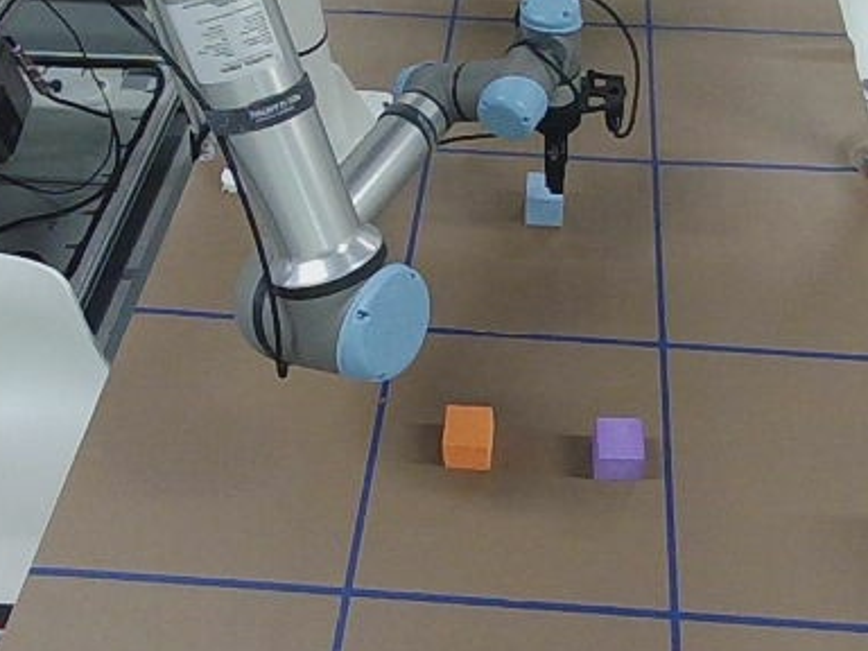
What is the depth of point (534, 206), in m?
1.342
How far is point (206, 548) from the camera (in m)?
1.048
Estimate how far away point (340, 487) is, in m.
1.098
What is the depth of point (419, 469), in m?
1.114
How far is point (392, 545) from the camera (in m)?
1.054
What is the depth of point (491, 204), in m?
1.398
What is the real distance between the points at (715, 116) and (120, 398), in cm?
110.8
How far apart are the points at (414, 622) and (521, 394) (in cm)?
34.8
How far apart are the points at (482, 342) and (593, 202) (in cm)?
34.5
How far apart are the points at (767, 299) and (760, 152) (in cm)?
33.3
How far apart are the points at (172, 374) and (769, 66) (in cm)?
122.4
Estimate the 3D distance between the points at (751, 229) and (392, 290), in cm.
79.2
